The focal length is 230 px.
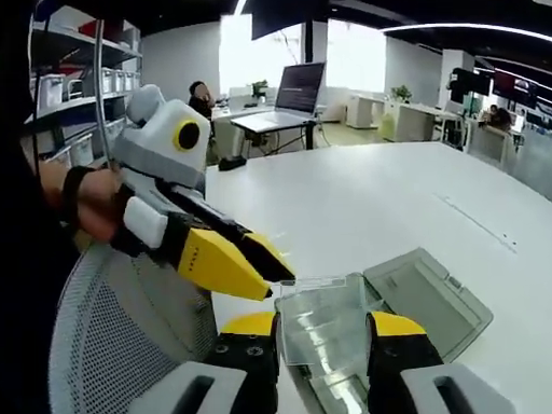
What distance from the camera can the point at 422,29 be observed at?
337.4 centimetres

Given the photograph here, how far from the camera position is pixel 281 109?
1075mm

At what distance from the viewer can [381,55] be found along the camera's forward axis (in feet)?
13.999

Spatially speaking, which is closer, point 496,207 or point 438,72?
point 496,207

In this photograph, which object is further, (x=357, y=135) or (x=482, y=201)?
(x=357, y=135)

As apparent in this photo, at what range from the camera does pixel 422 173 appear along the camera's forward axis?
647 mm

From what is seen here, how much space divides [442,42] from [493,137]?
4.690 m

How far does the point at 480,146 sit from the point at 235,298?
2495 mm

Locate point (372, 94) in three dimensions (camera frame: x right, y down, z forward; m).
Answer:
(2.198, -2.735, 4.643)

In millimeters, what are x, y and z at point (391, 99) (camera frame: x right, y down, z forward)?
(2243, -2207, 3817)

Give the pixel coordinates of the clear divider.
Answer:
(322,321)

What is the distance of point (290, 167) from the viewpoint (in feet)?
2.400

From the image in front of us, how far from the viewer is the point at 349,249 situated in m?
0.380

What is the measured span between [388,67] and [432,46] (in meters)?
1.793

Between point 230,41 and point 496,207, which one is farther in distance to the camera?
point 230,41

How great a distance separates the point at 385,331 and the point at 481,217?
22.62 inches

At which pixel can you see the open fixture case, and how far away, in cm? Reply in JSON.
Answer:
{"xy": [416, 300], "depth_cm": 23.5}

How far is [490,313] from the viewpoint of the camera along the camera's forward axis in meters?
0.169

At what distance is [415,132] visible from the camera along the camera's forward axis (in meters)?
3.796

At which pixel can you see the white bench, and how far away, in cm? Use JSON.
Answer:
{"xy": [384, 197], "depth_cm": 52.4}
